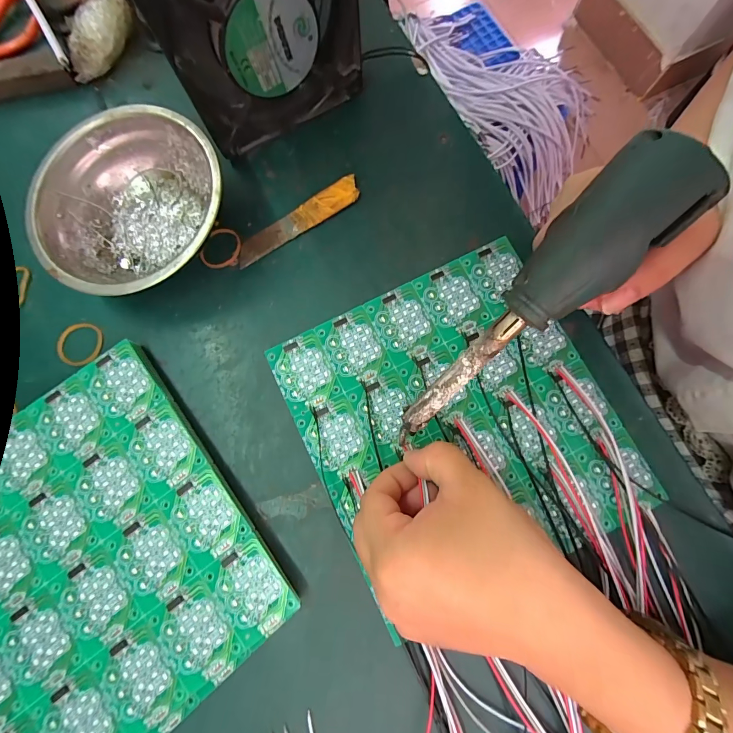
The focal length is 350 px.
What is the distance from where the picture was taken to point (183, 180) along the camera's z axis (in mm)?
259

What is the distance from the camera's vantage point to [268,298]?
0.814 feet

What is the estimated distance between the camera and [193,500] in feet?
0.701

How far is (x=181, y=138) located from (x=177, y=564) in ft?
0.892

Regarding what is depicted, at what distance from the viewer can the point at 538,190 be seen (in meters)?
0.910

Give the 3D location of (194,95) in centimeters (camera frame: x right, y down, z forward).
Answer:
(-10.8, -17.0, 22.1)

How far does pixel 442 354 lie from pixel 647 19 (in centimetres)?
148.3

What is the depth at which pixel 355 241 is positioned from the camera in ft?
0.838

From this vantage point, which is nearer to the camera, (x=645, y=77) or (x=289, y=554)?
(x=289, y=554)

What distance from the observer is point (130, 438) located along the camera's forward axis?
222mm

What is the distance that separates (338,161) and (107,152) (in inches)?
6.38

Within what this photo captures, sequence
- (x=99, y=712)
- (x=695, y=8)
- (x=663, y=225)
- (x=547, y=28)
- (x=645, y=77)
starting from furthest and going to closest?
(x=547, y=28) → (x=645, y=77) → (x=695, y=8) → (x=99, y=712) → (x=663, y=225)

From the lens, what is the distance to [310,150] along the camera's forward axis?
27.0 centimetres

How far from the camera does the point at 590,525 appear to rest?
216 millimetres

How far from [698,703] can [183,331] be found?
1.054 ft

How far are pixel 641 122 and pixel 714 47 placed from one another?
210 millimetres

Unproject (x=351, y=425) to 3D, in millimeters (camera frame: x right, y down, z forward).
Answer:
(-10, 39, 232)

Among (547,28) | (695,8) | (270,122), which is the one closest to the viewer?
(270,122)

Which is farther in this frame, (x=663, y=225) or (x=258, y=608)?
(x=258, y=608)

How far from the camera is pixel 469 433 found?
228mm

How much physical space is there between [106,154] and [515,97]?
2.774ft

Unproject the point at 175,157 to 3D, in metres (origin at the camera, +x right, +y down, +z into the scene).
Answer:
(-0.138, -0.150, 0.253)
